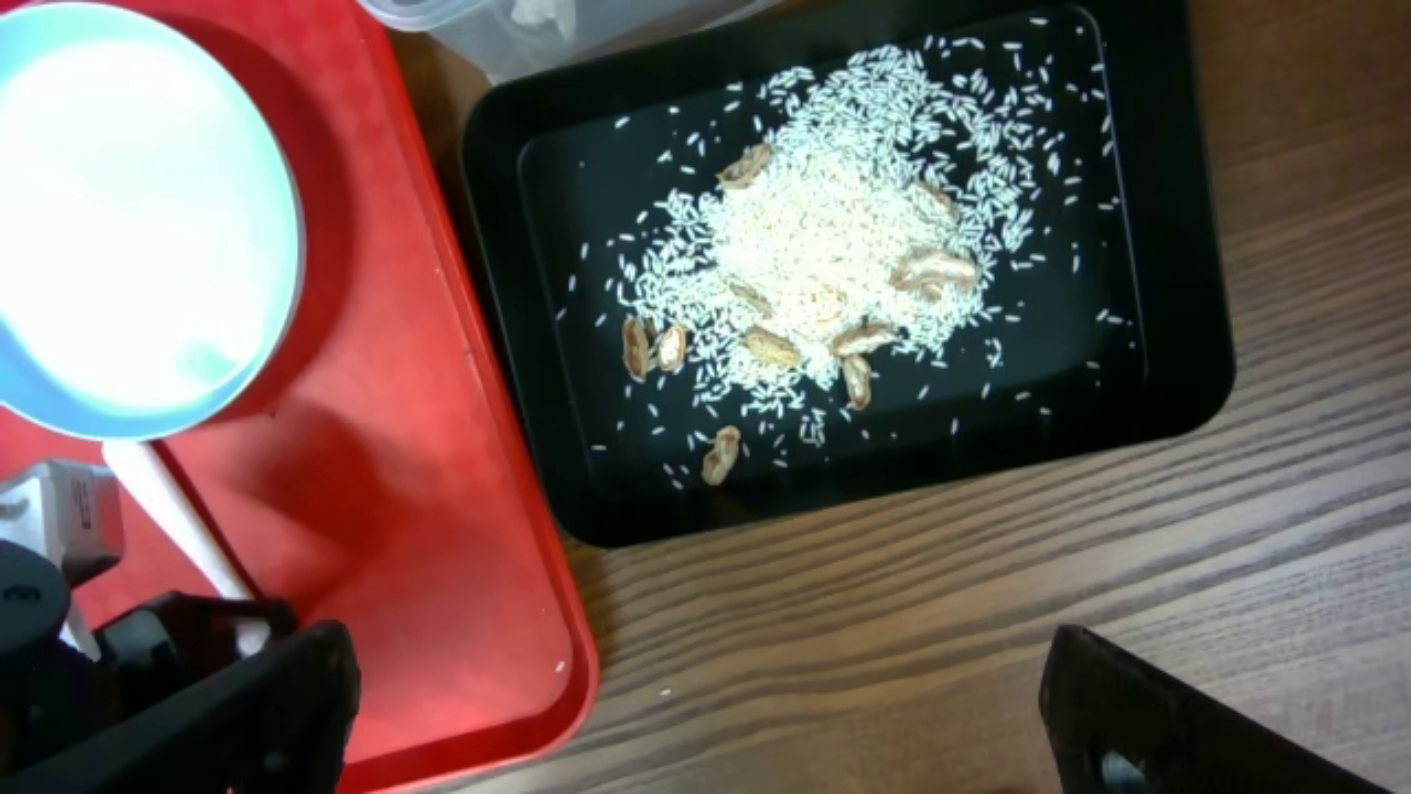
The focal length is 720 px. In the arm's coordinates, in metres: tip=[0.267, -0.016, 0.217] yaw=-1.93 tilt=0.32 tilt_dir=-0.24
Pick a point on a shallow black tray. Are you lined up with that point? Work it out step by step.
Shallow black tray: at (565, 177)
Going straight down, the gripper lands at: (721, 418)
Error right in the image ≈ -0.068 m
Error up in the image ≈ 0.105 m
Image right, in the arm's axes = (cos(yaw), sin(yaw)) = (cos(-1.93), sin(-1.93)) = (-0.352, -0.936)
Image up, in the arm's axes = (-sin(yaw), cos(yaw)) = (0.936, -0.352)
Move = error right × image right + error up × image up = -0.068 × (-0.352, -0.936) + 0.105 × (0.936, -0.352) = (0.122, 0.027) m
New position = tip + move = (0.267, -0.016) + (0.122, 0.027) = (0.389, 0.011) m
Distance to move = √(0.122² + 0.027²) = 0.125 m
Lined up (within 0.02 m)? 0.125 ≥ 0.02, so no
